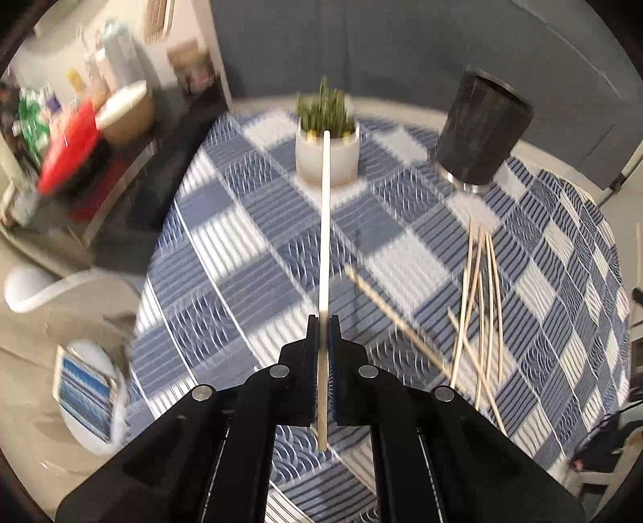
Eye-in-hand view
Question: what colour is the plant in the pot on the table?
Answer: green

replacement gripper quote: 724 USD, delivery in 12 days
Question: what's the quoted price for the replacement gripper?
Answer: 724 USD

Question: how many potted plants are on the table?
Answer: There is one potted plant on the table.

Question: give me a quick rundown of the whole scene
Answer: A black gripper is holding a thin pale stick upright over a round table with a patterned blue and white cloth. More sticks lie loosely on the table, with a potted plant and a dark cup toward the back. A cluttered surface and a white chair with a striped cushion are off to the left.

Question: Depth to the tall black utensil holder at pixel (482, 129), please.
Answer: 223 millimeters

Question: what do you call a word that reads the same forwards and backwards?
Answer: It's called a palindrome.

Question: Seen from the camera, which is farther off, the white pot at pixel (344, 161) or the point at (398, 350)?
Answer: The white pot at pixel (344, 161)

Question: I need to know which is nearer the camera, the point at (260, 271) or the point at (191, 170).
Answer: The point at (260, 271)

